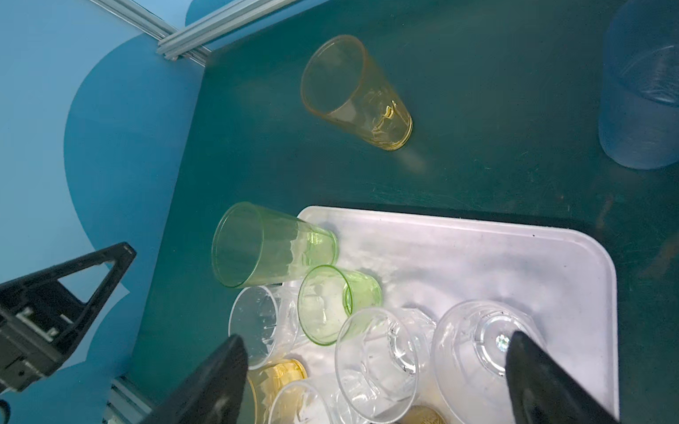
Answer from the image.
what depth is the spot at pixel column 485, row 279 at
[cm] 30.0 centimetres
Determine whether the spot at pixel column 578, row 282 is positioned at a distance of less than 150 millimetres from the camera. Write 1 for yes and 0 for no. 0
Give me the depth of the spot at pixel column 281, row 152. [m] 0.528 metres
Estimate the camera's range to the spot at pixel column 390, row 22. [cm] 43.4 centimetres
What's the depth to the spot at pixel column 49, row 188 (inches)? 23.7 inches
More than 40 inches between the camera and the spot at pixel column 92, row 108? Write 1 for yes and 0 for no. 0
